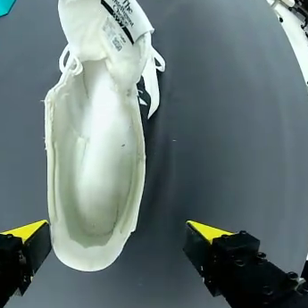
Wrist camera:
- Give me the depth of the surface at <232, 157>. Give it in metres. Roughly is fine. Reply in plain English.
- Seen from the camera, the surface at <232, 157> lies at a depth of 0.25 m.
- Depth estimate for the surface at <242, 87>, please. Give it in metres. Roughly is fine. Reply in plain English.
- The surface at <242, 87> is at a depth of 0.27 m.
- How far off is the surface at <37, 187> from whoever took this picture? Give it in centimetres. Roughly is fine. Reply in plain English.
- From the lens, the surface at <37, 187> is about 20 cm away.
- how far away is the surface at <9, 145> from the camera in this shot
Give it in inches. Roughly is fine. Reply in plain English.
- The depth of the surface at <9, 145> is 8 in.
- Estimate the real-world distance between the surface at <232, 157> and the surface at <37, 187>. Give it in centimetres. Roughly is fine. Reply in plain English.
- The direct distance between the surface at <232, 157> and the surface at <37, 187> works out to 26 cm.
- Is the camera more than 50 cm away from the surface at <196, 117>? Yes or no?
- no
